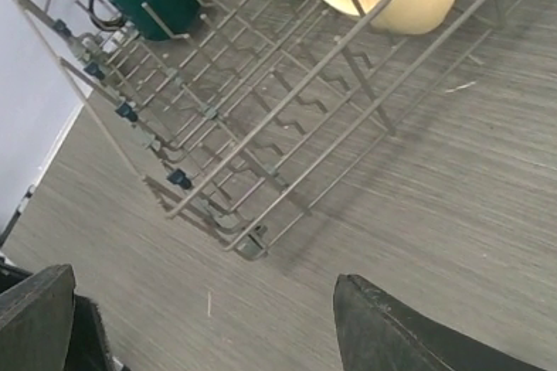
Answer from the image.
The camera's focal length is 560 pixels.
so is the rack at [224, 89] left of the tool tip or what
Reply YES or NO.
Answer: NO.
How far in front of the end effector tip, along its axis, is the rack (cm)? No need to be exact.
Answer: 38 centimeters.
